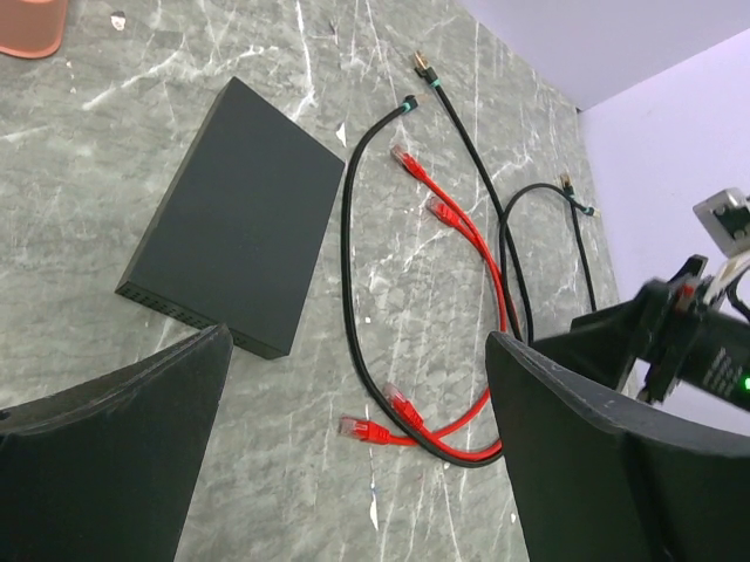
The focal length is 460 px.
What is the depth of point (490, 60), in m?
0.645
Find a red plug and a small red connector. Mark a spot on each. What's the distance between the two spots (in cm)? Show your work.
Red plug: at (404, 409), depth ≈ 35.5 cm
Small red connector: at (355, 427), depth ≈ 32.5 cm
Offset across the image ≈ 3.7 cm
Depth offset = 35.5 − 32.5 = 3.0 cm
Total distance = √(offset across the image² + depth offset²) = √(3.7² + 3.0²) = 4.8 cm
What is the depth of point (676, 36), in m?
0.719
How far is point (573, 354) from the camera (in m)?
0.337
